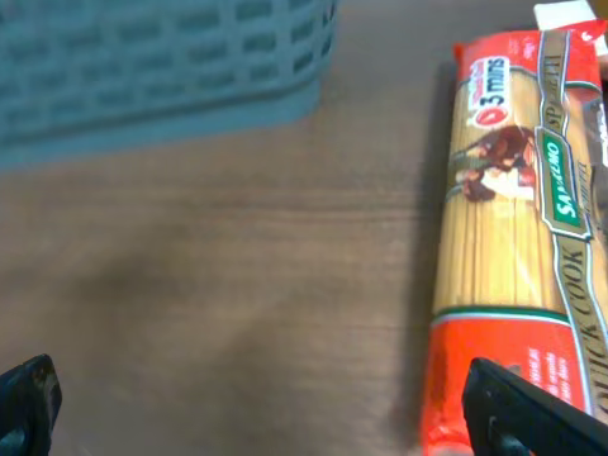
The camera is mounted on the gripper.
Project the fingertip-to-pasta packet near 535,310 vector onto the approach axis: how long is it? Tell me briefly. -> The pasta packet near 535,310 is 7.0 cm ahead.
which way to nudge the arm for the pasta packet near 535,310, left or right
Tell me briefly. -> Right, judging by the image.
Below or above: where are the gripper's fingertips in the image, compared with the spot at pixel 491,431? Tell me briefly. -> In the image, the gripper's fingertips are above the spot at pixel 491,431.
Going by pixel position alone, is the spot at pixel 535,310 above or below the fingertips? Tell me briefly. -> In the camera image, the spot at pixel 535,310 is above the fingertips.
